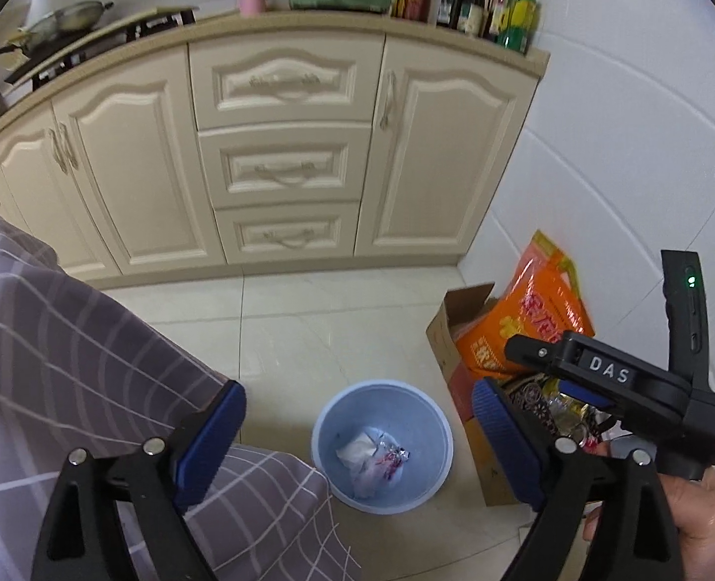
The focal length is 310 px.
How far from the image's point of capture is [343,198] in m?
0.802

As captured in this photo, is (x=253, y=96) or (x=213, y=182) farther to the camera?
(x=213, y=182)

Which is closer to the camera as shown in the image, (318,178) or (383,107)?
(383,107)

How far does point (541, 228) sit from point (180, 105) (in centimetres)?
91.3

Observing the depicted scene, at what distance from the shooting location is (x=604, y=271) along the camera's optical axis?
1.607 ft

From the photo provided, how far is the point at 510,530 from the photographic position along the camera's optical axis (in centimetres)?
56.2

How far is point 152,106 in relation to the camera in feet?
1.551

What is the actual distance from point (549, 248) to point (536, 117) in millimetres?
352

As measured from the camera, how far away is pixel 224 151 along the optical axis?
24.40 inches

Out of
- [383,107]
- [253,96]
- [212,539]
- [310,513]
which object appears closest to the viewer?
[212,539]

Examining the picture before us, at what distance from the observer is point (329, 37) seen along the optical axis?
1.498 ft

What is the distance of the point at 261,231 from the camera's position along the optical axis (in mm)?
838

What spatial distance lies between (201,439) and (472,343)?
0.766 meters

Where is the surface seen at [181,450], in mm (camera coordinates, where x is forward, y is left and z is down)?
(65, 48, 44)

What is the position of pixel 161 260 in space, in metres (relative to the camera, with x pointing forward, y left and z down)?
(0.836, 0.632, -0.101)

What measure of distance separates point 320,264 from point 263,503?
88.0 centimetres

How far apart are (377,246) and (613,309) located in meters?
0.709

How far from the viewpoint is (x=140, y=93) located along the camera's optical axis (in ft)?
1.431

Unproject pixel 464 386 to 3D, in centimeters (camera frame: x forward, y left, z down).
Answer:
(70.2, -26.5, 23.8)

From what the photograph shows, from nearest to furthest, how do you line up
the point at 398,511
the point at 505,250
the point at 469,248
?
the point at 398,511, the point at 505,250, the point at 469,248

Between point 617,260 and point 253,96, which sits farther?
point 253,96

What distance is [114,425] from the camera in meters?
0.136

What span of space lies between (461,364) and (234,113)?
779mm
